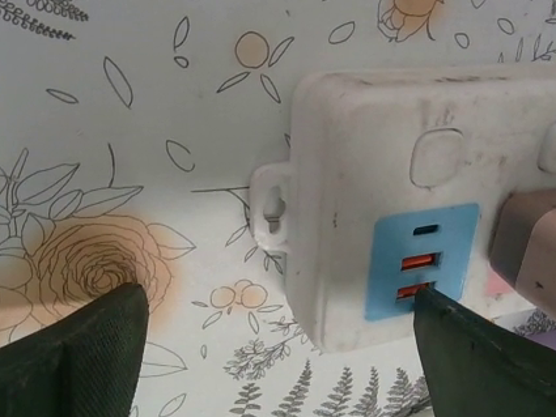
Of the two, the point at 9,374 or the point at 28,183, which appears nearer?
the point at 9,374

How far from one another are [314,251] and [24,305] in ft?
0.274

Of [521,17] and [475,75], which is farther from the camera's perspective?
[521,17]

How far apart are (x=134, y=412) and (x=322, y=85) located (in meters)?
0.125

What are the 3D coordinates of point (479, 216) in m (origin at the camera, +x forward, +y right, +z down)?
(0.146, 0.057, 0.002)

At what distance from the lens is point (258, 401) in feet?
0.621

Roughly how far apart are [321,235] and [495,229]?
2.17 inches

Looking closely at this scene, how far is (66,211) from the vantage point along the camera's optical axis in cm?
13.6

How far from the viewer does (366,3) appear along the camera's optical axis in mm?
141

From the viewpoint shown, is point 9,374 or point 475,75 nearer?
point 9,374

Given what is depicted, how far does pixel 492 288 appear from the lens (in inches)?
6.31

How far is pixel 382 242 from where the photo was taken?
138 millimetres

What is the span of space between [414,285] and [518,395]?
0.226ft

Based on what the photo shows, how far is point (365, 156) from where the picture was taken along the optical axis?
125 millimetres

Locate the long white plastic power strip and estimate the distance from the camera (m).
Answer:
(488, 113), 0.132 m

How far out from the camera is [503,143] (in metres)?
0.137

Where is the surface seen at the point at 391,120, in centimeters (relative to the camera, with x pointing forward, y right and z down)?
(12.3, 2.7, -2.1)

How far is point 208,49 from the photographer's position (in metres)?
0.132
